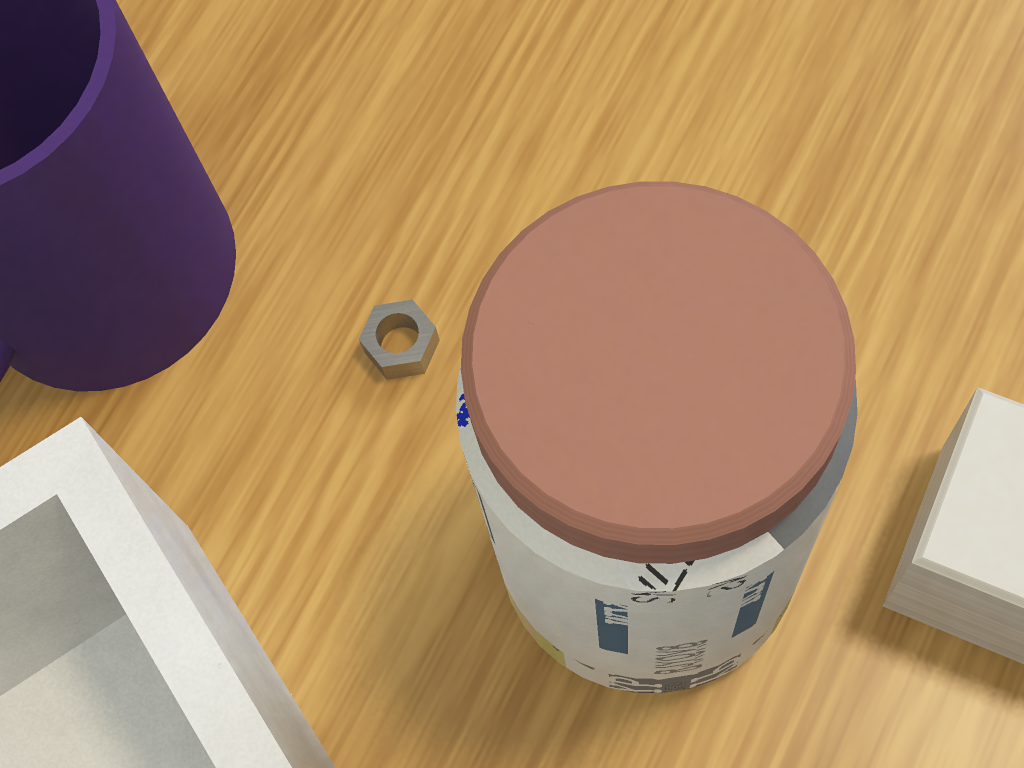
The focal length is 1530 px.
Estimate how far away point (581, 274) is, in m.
0.24
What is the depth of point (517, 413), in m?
0.23
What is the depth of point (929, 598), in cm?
31.7
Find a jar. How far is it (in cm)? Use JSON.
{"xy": [655, 427], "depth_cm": 23.2}
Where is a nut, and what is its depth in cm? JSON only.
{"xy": [391, 321], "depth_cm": 36.6}
